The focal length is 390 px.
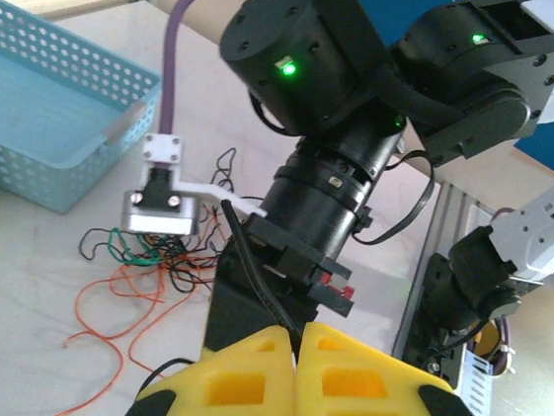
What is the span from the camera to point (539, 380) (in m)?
0.503

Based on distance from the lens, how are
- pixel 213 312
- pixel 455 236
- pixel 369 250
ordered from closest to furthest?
1. pixel 213 312
2. pixel 369 250
3. pixel 455 236

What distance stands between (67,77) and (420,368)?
0.592 metres

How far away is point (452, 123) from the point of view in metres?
0.192

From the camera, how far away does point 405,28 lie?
0.629 meters

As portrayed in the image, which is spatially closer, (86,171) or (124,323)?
(124,323)

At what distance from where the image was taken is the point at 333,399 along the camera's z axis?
0.062 metres

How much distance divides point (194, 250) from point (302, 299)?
0.266 metres

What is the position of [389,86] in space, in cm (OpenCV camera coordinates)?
(5.7, -6.1, 19.2)

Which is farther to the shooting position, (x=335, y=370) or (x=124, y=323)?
(x=124, y=323)

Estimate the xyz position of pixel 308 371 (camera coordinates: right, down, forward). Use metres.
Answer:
(0.006, 0.029, 0.070)

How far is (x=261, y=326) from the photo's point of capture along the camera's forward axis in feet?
0.669

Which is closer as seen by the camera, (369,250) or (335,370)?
(335,370)

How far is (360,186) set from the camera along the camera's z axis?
220 millimetres

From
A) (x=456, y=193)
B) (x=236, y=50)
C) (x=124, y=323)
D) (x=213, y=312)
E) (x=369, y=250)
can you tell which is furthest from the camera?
(x=456, y=193)

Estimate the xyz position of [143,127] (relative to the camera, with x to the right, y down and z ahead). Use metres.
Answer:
(-0.180, -0.108, 0.529)

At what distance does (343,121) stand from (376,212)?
41.8cm

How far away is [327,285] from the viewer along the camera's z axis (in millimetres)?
192

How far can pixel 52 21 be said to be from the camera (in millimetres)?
666

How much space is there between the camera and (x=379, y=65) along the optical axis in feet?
0.624

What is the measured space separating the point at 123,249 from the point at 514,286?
420 mm

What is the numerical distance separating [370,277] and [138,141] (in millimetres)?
365

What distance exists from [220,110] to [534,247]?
0.486 metres
